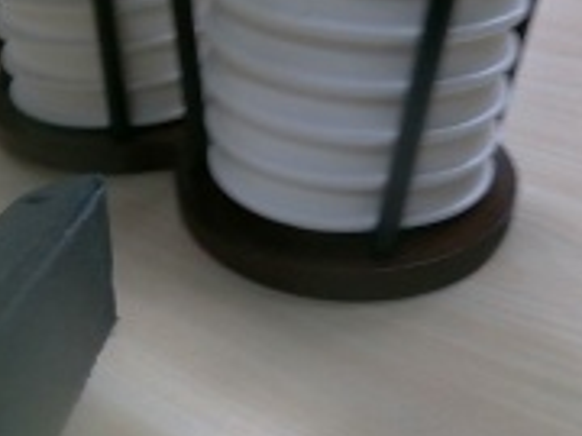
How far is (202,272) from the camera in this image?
200 mm

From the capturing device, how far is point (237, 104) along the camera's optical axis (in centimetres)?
18.1

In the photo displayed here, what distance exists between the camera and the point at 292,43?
162 millimetres

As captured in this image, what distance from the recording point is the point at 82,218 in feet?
0.306

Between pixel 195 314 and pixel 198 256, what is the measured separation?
0.91 inches

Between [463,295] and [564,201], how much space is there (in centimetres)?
6.2

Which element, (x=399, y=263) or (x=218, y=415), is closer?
(x=218, y=415)

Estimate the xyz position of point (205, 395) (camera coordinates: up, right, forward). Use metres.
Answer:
(-0.041, -0.020, 0.166)

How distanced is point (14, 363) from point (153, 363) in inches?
4.03

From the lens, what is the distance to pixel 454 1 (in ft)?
0.473

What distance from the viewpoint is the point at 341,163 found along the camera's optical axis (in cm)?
17.6

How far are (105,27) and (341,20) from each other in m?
0.089

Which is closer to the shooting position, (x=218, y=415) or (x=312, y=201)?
(x=218, y=415)

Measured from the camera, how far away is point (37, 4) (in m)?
0.216

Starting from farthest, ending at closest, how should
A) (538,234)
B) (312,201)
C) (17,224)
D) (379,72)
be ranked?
(538,234), (312,201), (379,72), (17,224)

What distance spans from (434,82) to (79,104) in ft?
0.425

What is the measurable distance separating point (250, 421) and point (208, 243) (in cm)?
5.8

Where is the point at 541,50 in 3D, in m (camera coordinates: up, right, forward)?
(0.081, 0.120, 0.328)

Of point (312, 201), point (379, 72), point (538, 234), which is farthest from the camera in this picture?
point (538, 234)

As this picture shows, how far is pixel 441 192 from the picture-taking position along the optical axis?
0.613ft

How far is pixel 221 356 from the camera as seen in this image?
17.6 centimetres

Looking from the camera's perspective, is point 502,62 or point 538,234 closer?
point 502,62

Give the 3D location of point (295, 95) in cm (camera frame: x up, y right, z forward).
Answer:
(3.0, 0.1, 16.9)
